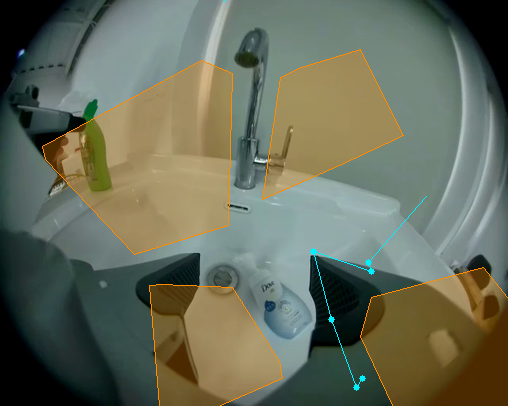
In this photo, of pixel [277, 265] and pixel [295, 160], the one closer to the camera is pixel [277, 265].
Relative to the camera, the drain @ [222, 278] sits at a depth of 21.6 cm.
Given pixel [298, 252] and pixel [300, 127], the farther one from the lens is pixel [300, 127].
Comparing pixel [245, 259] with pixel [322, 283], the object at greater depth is pixel [245, 259].
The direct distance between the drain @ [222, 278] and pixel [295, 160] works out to 41.0 cm.
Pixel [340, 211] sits 24.2 cm from the camera.
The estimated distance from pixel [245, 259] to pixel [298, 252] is 11.8 cm.
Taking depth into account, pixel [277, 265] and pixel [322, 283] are 20.7 cm apart.
